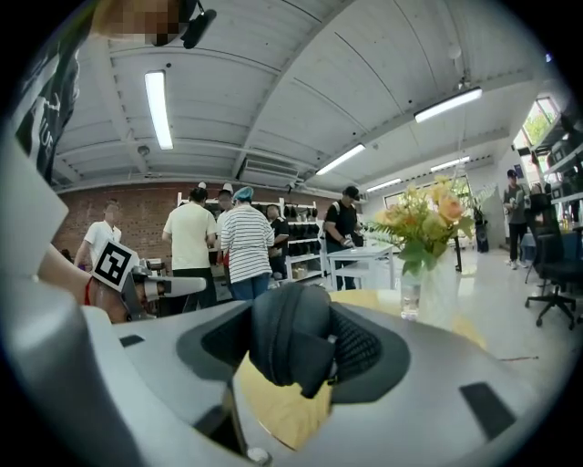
| front-most of the point at (404,270), the point at (362,144) | The point at (404,270) |
| straight-line distance the point at (404,270) to the point at (370,128) | 3.15 m |
| measured depth of the point at (325,281) | 3.27 m |
